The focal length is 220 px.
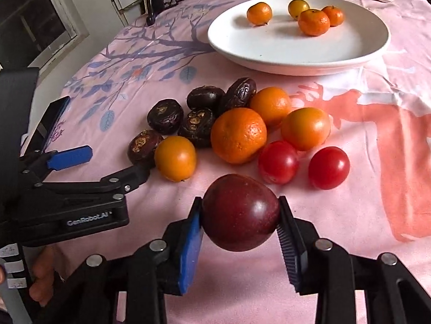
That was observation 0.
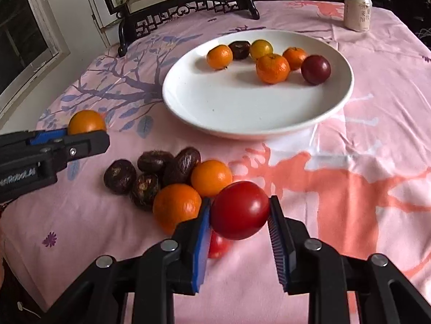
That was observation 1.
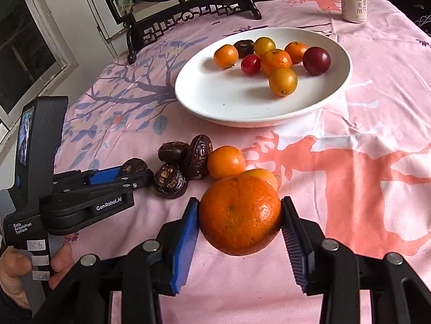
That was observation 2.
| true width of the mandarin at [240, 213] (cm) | 4.3 |
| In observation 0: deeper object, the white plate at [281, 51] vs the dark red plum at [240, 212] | white plate |
